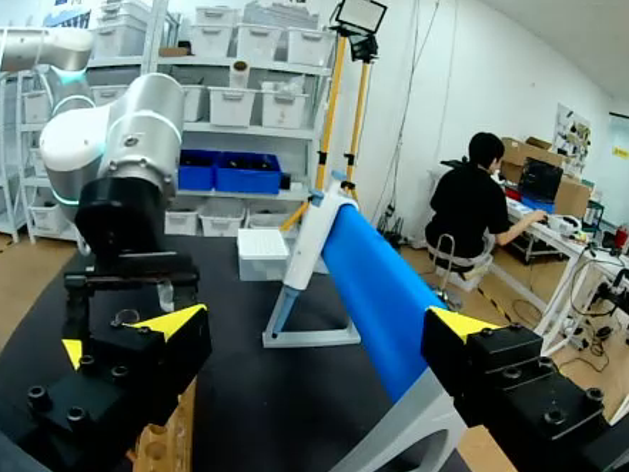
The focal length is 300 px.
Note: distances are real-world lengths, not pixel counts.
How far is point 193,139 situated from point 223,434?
2.27m

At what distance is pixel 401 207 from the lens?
9.216 ft

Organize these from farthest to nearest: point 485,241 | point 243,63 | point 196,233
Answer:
point 196,233 > point 485,241 > point 243,63

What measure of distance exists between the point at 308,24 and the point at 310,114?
0.75 meters

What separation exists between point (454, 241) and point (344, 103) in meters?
1.40

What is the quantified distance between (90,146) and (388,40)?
2.55 metres

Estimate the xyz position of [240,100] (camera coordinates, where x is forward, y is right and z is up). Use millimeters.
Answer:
(1581, -435, 776)

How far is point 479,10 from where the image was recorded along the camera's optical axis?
2085 mm

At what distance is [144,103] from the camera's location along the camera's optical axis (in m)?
0.30

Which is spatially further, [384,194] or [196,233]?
[384,194]

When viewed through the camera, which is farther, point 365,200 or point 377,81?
point 365,200

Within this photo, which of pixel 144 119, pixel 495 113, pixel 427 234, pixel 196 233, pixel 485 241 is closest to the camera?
pixel 144 119

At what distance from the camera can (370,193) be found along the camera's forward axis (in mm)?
2663

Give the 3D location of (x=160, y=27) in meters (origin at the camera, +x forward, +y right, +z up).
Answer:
(1.328, -0.956, 1.235)

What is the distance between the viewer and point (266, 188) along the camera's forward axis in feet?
6.10

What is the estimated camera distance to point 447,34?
2.17 m

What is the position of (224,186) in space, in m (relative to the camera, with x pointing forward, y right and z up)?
(1.798, -0.560, 0.303)

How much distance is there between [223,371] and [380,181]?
8.021 ft

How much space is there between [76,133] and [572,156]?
4.93 meters

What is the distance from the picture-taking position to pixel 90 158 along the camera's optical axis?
28.8 cm

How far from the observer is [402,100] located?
235.8 centimetres

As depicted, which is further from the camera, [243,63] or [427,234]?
[427,234]

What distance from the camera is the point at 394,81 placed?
2.28 meters
